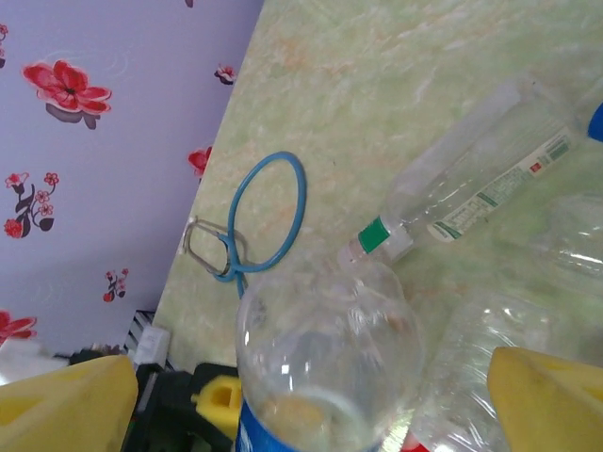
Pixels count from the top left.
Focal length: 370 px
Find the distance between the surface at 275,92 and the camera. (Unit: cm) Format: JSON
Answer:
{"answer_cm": 55.8}
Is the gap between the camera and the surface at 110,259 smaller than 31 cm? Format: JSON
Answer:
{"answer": false}
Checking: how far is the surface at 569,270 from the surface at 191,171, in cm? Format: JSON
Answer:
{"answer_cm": 63.4}
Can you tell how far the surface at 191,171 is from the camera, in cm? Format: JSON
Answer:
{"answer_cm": 72.0}
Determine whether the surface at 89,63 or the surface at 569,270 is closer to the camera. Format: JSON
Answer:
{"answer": "surface at 569,270"}
